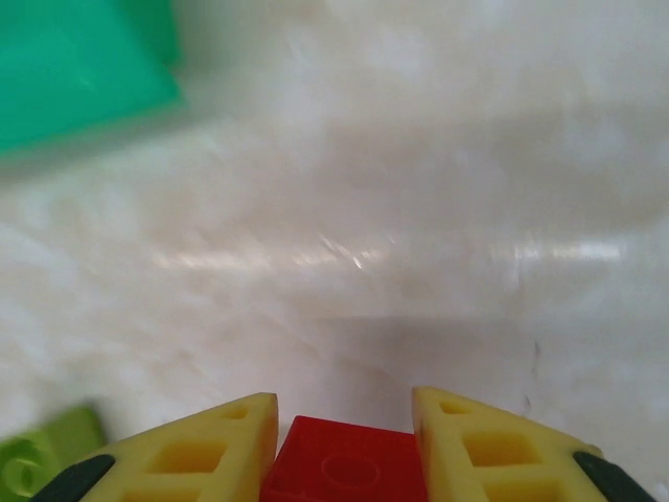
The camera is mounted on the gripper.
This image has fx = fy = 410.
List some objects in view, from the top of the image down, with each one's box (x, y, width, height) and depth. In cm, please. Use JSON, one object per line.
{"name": "lime green toy block", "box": [0, 0, 179, 151], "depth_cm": 10.5}
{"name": "lime green toy block", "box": [118, 0, 63, 65], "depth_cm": 12.0}
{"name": "lime green toy block", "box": [0, 407, 107, 95], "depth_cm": 13.8}

